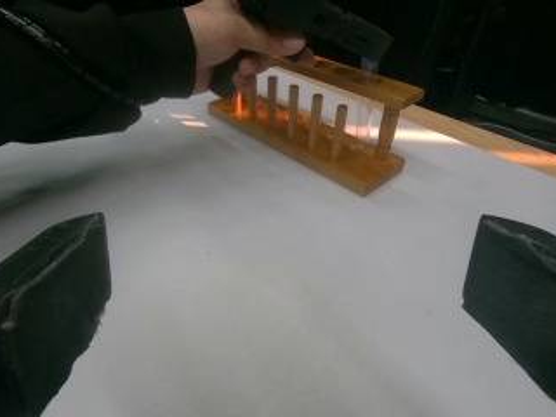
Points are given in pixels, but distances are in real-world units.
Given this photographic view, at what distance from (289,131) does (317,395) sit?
267 millimetres

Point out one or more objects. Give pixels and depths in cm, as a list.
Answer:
- tube (365, 124): 40.0 cm

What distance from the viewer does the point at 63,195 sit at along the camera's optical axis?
33.7 centimetres

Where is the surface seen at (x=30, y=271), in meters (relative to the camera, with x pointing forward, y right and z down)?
(0.061, -0.042, 0.011)

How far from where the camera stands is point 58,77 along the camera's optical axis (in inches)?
10.64

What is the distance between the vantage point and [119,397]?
20.1cm

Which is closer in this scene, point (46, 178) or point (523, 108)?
point (46, 178)

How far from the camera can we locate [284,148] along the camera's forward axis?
405 mm

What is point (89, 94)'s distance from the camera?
0.290m

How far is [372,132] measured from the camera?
1.495ft

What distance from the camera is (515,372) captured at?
0.750 ft

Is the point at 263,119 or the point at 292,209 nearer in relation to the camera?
the point at 292,209

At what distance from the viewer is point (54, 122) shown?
0.290 m

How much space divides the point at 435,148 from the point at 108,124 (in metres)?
0.342

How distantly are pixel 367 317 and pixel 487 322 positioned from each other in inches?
6.83

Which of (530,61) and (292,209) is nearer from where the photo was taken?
(292,209)

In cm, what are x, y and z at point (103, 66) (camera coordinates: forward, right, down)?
(28.3, -13.6, -11.1)

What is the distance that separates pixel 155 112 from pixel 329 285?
338 millimetres
